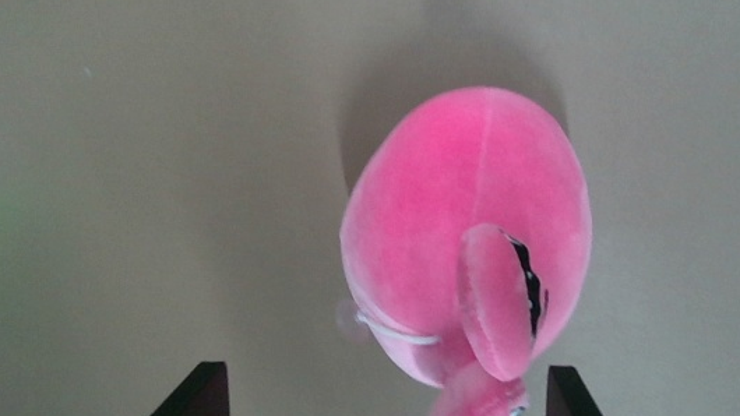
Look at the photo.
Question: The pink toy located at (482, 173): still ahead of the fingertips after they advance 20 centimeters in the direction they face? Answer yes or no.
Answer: No

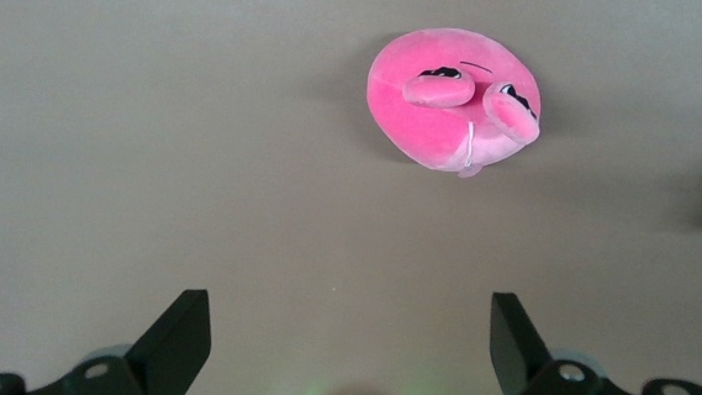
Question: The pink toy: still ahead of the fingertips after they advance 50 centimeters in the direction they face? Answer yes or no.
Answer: No

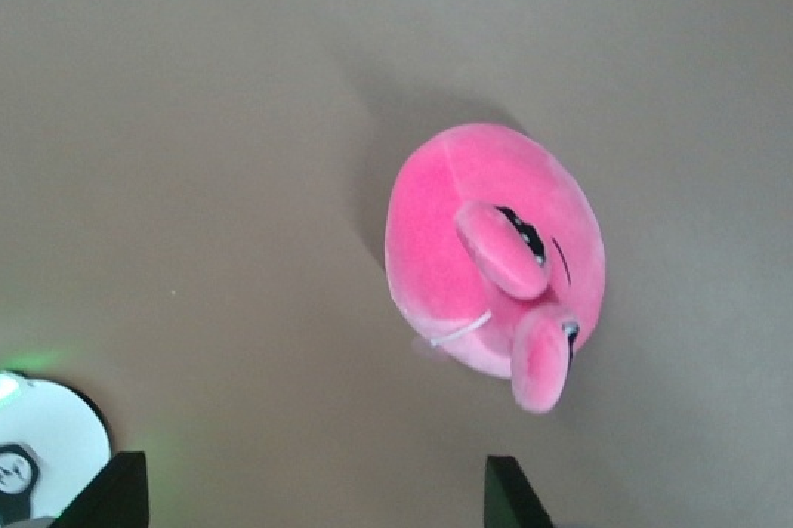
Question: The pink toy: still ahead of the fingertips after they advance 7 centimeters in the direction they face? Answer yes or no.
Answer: Yes

